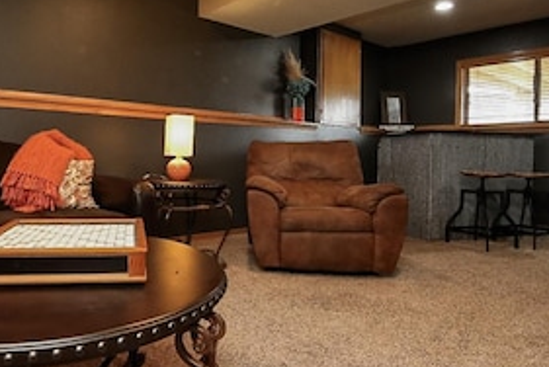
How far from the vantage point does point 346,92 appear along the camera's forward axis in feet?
16.9

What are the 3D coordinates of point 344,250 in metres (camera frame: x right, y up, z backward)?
(0.36, -0.41, -2.89)

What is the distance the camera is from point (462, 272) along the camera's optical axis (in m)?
3.26

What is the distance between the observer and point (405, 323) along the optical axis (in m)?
2.19

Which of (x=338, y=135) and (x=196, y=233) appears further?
(x=338, y=135)

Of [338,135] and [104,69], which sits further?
[338,135]

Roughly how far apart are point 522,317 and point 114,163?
2.56 metres

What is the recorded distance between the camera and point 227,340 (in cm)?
177

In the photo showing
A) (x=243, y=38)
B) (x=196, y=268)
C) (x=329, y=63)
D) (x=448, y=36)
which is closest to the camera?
(x=196, y=268)

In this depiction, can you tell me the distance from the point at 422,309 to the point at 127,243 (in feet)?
5.93

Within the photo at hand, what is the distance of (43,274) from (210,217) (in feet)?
9.56

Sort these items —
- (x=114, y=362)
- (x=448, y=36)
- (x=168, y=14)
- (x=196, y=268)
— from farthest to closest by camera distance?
(x=448, y=36), (x=168, y=14), (x=114, y=362), (x=196, y=268)

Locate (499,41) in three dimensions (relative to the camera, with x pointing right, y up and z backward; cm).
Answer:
(235, 162, -546)

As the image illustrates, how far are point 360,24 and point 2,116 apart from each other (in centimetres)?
394

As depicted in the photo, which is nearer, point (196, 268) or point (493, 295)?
point (196, 268)

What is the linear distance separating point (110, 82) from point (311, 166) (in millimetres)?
1677

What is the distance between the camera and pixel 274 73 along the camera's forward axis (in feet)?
14.4

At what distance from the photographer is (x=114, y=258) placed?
923mm

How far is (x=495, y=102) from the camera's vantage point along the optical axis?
5559mm

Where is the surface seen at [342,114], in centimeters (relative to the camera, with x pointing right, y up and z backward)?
(65, 80, -512)

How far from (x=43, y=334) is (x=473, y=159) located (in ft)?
15.2

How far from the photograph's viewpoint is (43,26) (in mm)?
2585

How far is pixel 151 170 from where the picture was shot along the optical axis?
3.35 meters
